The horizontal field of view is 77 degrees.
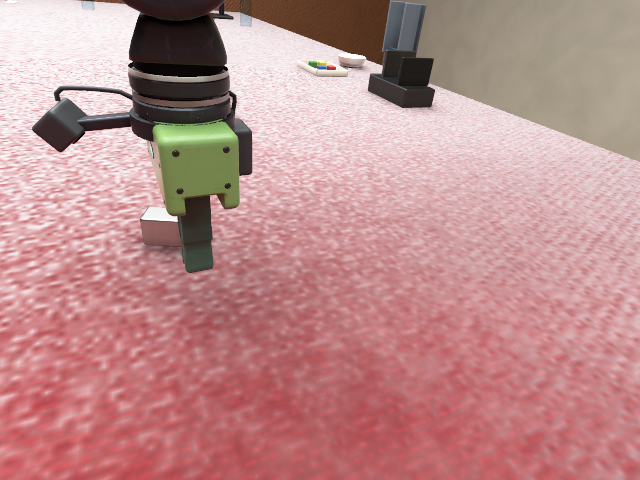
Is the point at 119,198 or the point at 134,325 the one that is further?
the point at 119,198

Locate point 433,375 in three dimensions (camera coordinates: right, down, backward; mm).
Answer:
(92, 110, -328)

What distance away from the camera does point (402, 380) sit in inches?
12.65

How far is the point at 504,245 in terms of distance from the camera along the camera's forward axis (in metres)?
0.516

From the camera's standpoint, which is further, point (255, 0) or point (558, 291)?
point (255, 0)

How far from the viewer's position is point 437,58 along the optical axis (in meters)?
4.845

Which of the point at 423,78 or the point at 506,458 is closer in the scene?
the point at 506,458

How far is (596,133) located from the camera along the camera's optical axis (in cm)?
333.2

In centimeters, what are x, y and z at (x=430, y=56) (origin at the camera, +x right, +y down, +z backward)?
(134.9, -224.0, -494.8)

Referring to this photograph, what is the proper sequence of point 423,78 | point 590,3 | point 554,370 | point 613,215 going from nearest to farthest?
point 554,370 < point 613,215 < point 423,78 < point 590,3

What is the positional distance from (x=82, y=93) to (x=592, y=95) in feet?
12.336

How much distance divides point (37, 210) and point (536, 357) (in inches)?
22.01

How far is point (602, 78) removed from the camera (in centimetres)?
322.9

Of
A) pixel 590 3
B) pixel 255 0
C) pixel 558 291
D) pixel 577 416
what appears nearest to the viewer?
pixel 577 416

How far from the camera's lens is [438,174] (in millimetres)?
702

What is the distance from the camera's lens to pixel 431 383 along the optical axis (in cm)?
32.1

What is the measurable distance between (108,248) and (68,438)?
22.0 centimetres

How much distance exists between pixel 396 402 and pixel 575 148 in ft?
2.842

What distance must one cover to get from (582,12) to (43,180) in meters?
4.115

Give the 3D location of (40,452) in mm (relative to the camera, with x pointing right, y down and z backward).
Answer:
(-172, 131, -249)

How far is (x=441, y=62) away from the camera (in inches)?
188.81

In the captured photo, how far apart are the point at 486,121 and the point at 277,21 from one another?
4.707m

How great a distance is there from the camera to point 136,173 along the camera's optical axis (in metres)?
0.593
